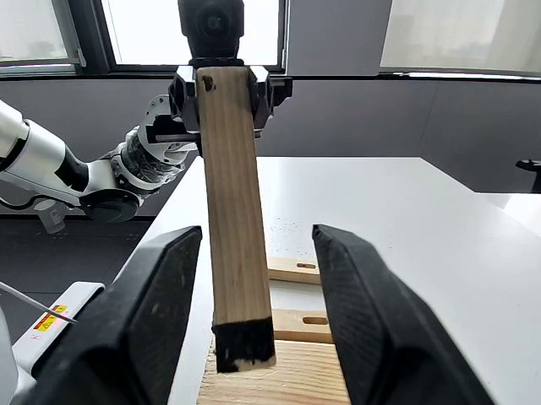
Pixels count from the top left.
### Which is the more faraway one, point (x=118, y=191) or point (x=239, y=288)?
Point (x=118, y=191)

### From the camera, how far is point (x=118, y=42)? Round it. Don't use digits.
Fifty-two inches

### What depth does the camera see point (x=250, y=342) at? Round it. Don't use digits.
Four inches

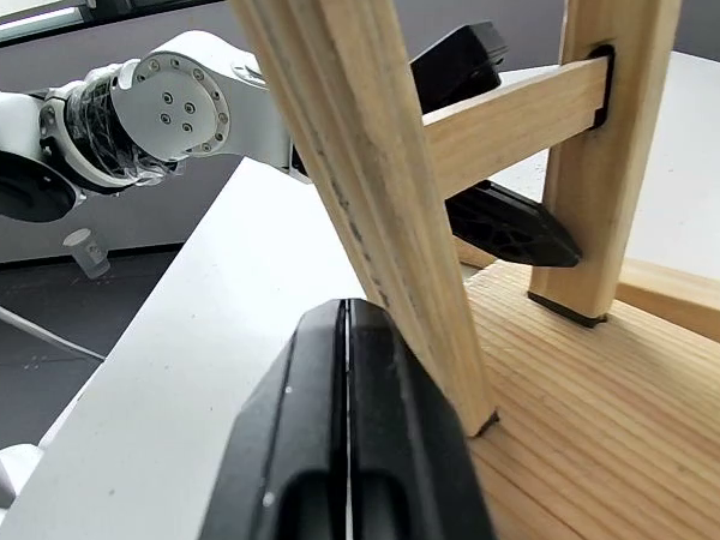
### Which is the more faraway one, point (x=391, y=144) or point (x=553, y=161)?
Point (x=553, y=161)

### From the camera, how far is point (x=294, y=213)? Round it. Don't use digits.
Fifteen inches

### What depth does the camera see point (x=403, y=95) at? Round it. Don't use digits.
Three inches

